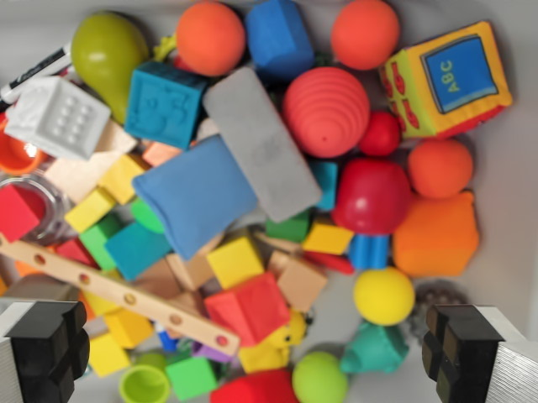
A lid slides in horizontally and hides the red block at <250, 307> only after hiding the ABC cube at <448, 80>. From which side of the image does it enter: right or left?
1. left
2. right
2

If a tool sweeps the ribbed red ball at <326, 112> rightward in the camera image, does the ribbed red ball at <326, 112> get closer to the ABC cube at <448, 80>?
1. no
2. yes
2

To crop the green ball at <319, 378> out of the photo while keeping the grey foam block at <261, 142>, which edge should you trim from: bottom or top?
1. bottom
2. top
1

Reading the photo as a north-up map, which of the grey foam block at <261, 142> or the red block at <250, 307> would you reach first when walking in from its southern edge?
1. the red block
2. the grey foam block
1

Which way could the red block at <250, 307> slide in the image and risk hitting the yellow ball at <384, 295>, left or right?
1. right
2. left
1

